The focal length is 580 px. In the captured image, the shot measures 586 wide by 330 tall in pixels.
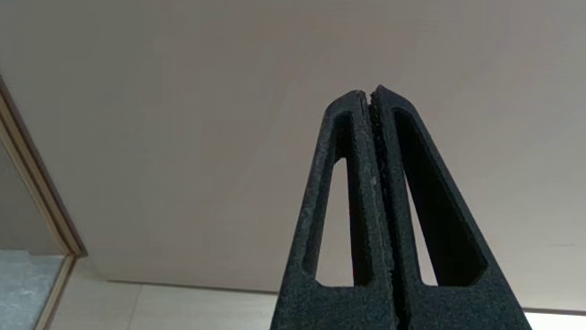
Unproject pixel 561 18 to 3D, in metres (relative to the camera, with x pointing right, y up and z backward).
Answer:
(0.271, 0.148, -0.563)

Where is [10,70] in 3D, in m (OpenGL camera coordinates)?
(-0.348, 0.117, -0.717)

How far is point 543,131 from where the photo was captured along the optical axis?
2.184 ft

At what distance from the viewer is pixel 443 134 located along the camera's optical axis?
687 mm

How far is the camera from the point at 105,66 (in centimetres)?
69.0

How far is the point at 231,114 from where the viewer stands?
2.347 ft

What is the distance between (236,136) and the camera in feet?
2.422

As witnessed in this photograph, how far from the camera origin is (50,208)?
0.938 meters

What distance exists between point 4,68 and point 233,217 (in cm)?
35.8

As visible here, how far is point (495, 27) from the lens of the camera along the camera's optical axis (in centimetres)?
58.1

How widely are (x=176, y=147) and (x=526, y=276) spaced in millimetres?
542

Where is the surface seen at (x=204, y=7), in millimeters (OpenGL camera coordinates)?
(-95, 169, -614)

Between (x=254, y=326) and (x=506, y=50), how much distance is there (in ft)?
1.903

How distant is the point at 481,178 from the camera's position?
0.731 meters

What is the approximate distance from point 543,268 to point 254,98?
19.52 inches

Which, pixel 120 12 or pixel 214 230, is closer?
pixel 120 12

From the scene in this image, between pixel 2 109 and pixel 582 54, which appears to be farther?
pixel 2 109

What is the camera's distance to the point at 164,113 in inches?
28.70

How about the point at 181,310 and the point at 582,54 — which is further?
the point at 181,310

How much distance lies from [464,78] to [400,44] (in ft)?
0.278

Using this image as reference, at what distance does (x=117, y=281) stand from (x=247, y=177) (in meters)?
0.376
